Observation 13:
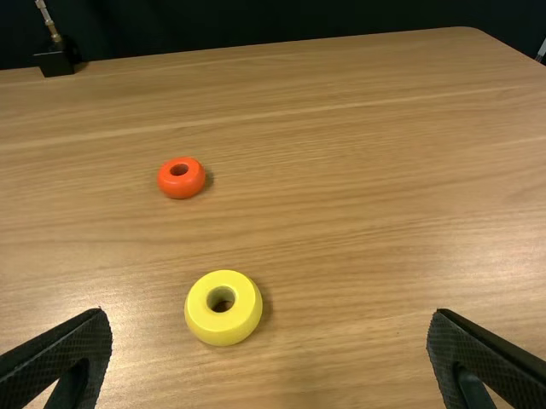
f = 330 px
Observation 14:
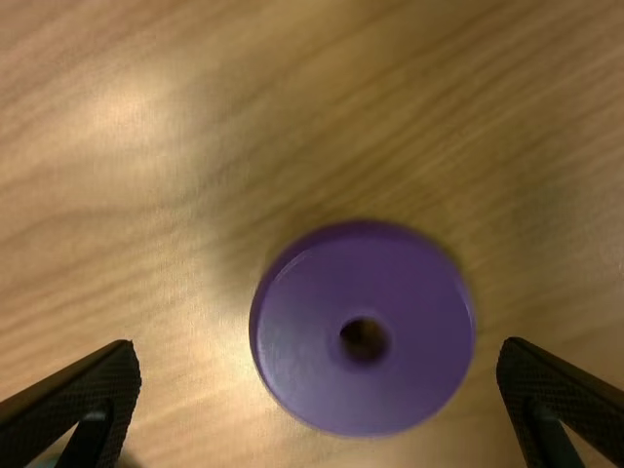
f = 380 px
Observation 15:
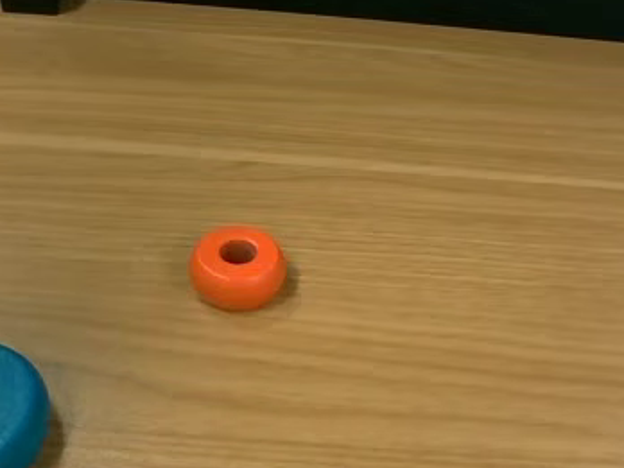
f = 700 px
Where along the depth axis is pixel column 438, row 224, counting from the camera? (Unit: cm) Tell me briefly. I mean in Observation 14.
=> Somewhere near 13.8 cm.
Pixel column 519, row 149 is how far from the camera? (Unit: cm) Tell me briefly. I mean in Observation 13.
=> Depth: 33.4 cm.
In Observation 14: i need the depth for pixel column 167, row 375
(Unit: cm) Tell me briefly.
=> Roughly 15.1 cm.
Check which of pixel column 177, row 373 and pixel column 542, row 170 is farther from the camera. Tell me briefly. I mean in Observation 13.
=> Probably pixel column 542, row 170.
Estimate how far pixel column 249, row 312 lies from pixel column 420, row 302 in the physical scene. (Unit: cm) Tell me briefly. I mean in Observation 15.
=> Around 8.1 cm, point to point.
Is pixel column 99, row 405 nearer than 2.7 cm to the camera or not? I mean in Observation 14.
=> No.
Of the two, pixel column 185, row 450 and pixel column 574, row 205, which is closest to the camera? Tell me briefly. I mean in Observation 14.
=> Pixel column 574, row 205 is nearer.
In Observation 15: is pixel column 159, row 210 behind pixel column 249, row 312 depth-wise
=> Yes.
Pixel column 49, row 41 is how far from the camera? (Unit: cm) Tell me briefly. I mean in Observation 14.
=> Its depth is about 12.8 cm.
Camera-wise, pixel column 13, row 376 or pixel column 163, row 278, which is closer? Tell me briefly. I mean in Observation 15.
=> Pretty sure it's pixel column 13, row 376.
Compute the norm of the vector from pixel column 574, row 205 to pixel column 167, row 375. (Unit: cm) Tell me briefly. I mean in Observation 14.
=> 16.6 cm
